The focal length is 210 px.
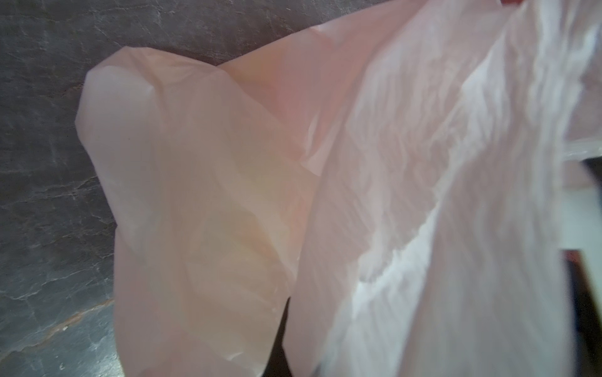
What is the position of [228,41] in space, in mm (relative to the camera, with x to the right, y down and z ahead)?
(-81, -155, 241)

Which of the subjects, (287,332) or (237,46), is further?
(237,46)

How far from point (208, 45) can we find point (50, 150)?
0.16 m

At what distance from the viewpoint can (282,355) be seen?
64mm

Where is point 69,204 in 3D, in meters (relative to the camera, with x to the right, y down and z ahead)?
(-0.177, 0.012, 0.163)

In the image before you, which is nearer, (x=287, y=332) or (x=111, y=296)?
(x=287, y=332)

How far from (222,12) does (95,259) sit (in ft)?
0.86

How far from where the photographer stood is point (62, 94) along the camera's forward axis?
16.7cm

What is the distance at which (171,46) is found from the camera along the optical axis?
210 mm

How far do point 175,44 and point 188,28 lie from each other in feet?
0.08

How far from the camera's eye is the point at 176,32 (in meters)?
0.21

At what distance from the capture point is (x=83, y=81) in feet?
0.57

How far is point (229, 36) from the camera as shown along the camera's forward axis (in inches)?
9.55

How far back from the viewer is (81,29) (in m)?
0.18

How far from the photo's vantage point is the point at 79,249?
0.16 metres

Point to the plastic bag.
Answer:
[391, 196]

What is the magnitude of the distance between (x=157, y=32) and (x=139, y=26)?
0.01 m

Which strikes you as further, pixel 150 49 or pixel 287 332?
pixel 150 49
